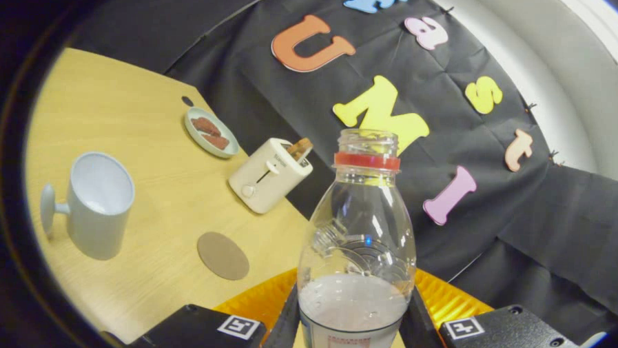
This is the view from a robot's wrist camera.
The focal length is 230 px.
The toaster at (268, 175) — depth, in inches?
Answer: 18.3 inches
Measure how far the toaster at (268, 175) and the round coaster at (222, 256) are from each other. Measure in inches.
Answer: 8.5 inches
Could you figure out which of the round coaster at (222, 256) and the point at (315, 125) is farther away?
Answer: The point at (315, 125)
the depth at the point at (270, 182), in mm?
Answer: 468 millimetres
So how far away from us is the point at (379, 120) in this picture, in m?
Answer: 0.796 metres
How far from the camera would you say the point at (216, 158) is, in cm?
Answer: 56.8 centimetres
